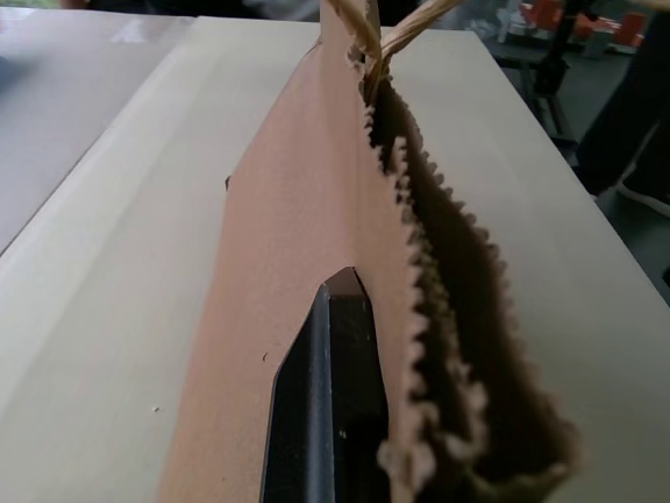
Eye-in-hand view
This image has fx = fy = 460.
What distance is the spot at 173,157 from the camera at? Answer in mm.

337

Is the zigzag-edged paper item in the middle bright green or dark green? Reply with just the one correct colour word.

Brown

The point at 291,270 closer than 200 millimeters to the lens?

Yes.

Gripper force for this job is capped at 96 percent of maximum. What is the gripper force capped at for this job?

The gripper force is capped at 96 percent of maximum.

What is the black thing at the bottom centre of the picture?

It looks like a finger of the gripper holding the camera.

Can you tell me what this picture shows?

A black gripper finger is up against a brown paper bag with jagged edges and twisted handles, lying on a pale tabletop.

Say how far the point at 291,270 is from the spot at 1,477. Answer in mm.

139

